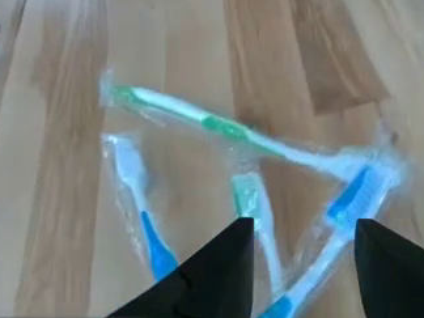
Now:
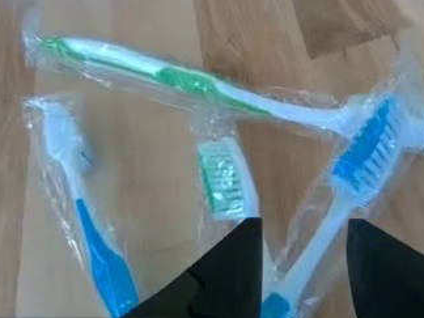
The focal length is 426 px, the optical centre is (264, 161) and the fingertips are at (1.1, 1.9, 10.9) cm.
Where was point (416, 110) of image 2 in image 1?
[389, 161]
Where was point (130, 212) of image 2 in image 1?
[178, 221]
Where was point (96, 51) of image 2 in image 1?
[154, 99]
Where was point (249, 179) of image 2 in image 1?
[267, 204]
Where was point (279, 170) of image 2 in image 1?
[290, 199]
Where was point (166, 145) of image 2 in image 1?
[207, 174]
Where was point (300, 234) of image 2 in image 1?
[304, 253]
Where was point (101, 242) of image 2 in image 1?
[158, 243]
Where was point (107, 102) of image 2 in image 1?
[162, 138]
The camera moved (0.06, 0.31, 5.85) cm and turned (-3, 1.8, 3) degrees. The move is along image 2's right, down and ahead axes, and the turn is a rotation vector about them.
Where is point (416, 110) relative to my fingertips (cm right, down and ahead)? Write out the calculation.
Match in image 1: (389, 161)
Lens distortion: small
Corrected for the turn = (389, 161) rotated by (3, -1.8, -3) degrees = (374, 133)
Shift in x = 374 - 416 = -42 px
Pixels from centre = 374 - 264 = 110 px
Depth = (focal length · move right - pixels from centre · move ahead) / shift = (426 · 0.06 - 110 · 5.85) / (-42) = (25.56 - 643.5) / (-42) = -617.94 / (-42) = 14.7 cm
Right of the camera = (x - centre x) · depth / focal length = (416 - 264) · 14.7 / 426 = 5.2 cm
Down from the camera = (y - centre y) · depth / focal length = (110 - 161) · 14.7 / 426 = -1.8 cm
Offset = (right, down, depth) - fingertips = (5.2, -1.8, 14.7) - (1.1, 1.9, 10.9) = (4.1, -3.7, 3.8) cm
Between the fingers? no
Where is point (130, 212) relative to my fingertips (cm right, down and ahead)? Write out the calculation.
Match in image 1: (178, 221)
Lens distortion: small
Corrected for the turn = (178, 221) rotated by (3, -1.8, -3) degrees = (167, 203)
Shift in x = 167 - 130 = 37 px
Pixels from centre = 167 - 264 = -97 px
Depth = (focal length · move right - pixels from centre · move ahead) / shift = (426 · 0.06 - (-97) · 5.85) / 37 = (25.56 - (-567.45)) / 37 = 593.01 / 37 = 16.0 cm
Right of the camera = (x - centre x) · depth / focal length = (130 - 264) · 16.0 / 426 = -5.0 cm
Down from the camera = (y - centre y) · depth / focal length = (212 - 161) · 16.0 / 426 = 1.9 cm
Offset = (right, down, depth) - fingertips = (-5.0, 1.9, 16.0) - (1.1, 1.9, 10.9) = (-6.1, 0.0, 5.1) cm
Between the fingers? no
